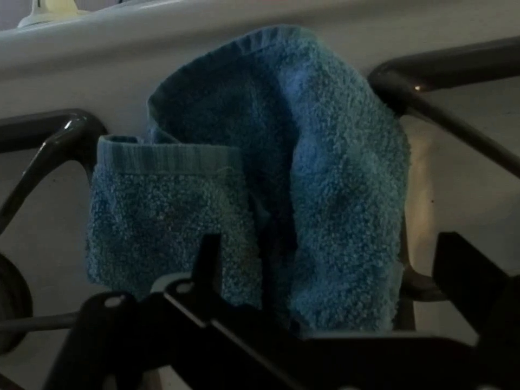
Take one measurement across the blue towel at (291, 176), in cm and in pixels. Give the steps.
Real size ≈ 14.2 cm
Edge pixels: (98, 146), (405, 194)
Apparent size = sqrt((405 - 98)^2 + (194 - 146)^2) = 311 px
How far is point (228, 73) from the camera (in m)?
0.203
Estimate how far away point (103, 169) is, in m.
0.184
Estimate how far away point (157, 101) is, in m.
0.203
